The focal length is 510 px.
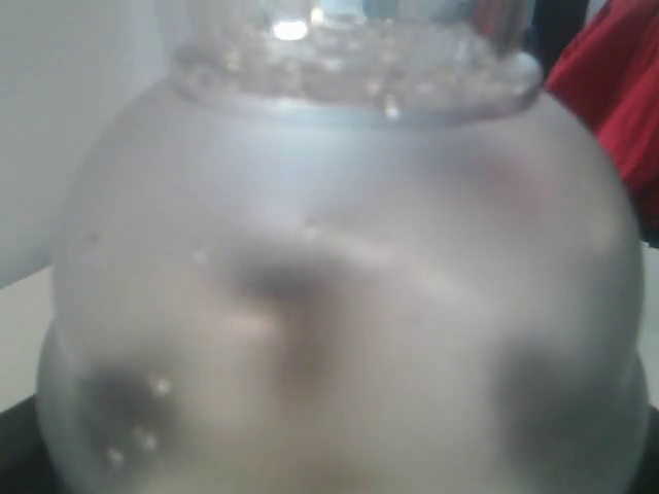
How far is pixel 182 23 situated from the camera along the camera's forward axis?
2.403 feet

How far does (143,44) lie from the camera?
0.686 m

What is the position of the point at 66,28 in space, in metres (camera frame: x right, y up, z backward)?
(-0.303, 0.227, -0.592)

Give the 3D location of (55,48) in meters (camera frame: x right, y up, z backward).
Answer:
(-0.313, 0.201, -0.587)

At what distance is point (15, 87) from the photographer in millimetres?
561

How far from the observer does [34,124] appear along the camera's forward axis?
589 millimetres

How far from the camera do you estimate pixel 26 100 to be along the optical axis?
0.574m

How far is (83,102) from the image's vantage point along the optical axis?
0.634 meters

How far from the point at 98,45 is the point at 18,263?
283 millimetres

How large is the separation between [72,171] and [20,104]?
10.2cm

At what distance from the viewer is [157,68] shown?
714mm

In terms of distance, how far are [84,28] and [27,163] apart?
0.572ft

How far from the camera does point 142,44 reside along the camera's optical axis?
685 millimetres

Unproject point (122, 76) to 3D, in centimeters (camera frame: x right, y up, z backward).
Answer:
(-27.0, 19.4, -67.0)

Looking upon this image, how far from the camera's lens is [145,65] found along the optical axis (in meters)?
0.698
